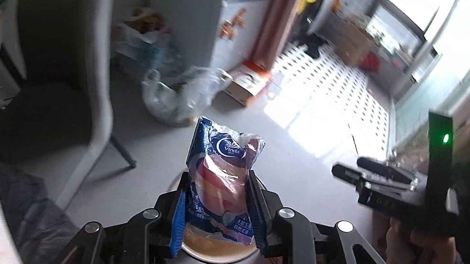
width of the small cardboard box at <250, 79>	217 mm
